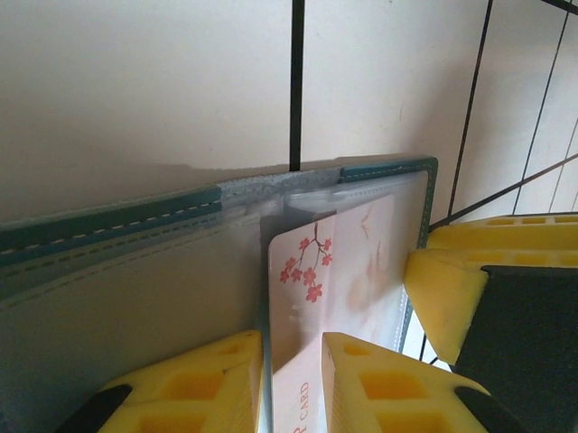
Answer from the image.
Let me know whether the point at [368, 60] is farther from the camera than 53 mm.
Yep.
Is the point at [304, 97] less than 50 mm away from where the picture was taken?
Nope.
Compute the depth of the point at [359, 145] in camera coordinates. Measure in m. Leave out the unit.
0.111
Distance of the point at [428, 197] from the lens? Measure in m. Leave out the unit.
0.148
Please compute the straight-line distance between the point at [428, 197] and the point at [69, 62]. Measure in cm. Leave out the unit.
13.1
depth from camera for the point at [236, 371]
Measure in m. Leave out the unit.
0.069
